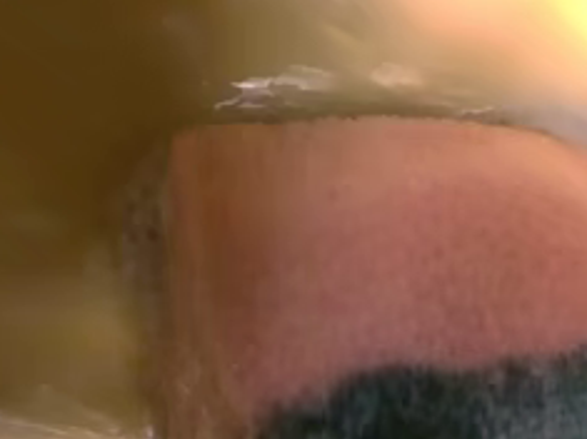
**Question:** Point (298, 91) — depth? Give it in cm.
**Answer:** 8.0cm

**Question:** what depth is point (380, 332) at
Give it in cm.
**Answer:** 8.0cm

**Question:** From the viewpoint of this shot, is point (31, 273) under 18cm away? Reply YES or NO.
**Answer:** YES

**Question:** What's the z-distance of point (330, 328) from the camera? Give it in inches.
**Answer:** 3.1in

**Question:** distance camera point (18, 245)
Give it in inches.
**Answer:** 3.1in

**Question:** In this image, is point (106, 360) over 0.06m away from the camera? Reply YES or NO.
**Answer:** YES

